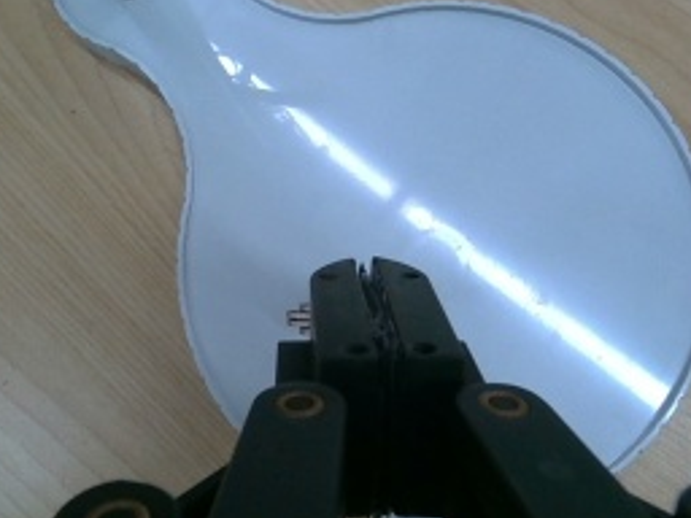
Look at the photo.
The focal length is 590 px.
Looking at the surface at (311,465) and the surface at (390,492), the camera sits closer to the surface at (311,465).
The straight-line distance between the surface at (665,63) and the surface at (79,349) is 0.22 m.
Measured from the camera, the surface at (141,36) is 0.20 m away.
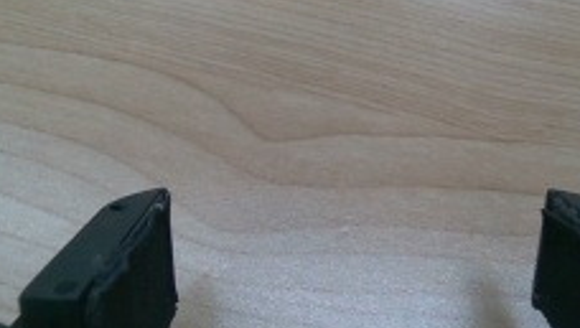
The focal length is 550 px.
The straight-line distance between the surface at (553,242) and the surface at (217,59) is 0.09 m.
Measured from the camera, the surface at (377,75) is 0.14 m away.
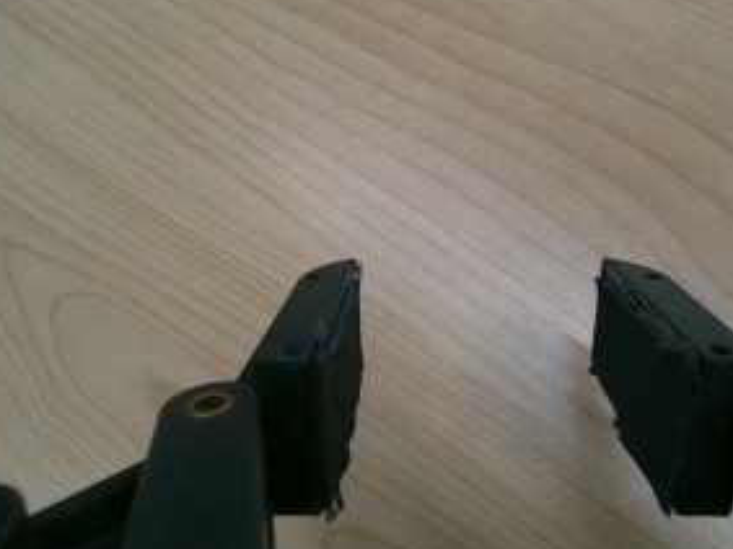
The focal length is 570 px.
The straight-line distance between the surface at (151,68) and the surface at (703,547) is 0.20 m.
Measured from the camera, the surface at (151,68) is 0.19 m away.
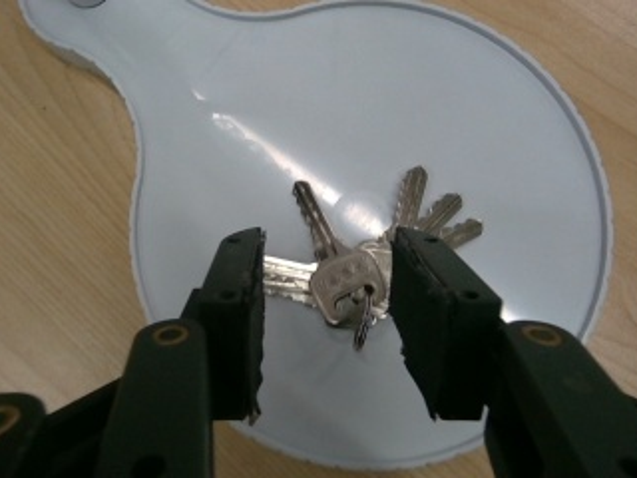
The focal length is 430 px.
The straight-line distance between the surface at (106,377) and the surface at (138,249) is 0.05 m.
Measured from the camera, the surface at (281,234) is 0.16 m away.
